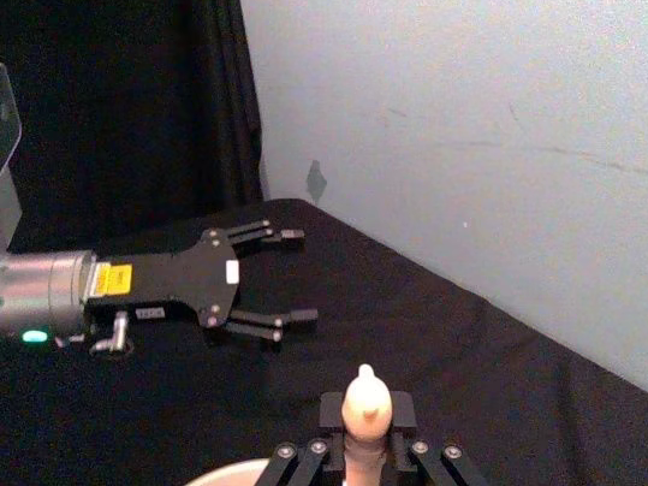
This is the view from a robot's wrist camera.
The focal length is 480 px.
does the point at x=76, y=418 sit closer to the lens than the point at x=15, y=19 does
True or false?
True
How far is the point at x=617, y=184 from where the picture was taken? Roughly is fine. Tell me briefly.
The point at x=617, y=184 sits about 36 centimetres away.
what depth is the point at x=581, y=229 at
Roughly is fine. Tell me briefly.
40 centimetres.
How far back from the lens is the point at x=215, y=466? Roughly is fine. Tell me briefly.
Approximately 34 centimetres.
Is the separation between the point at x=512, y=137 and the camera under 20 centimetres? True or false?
False
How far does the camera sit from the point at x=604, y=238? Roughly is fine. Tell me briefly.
Around 38 centimetres.
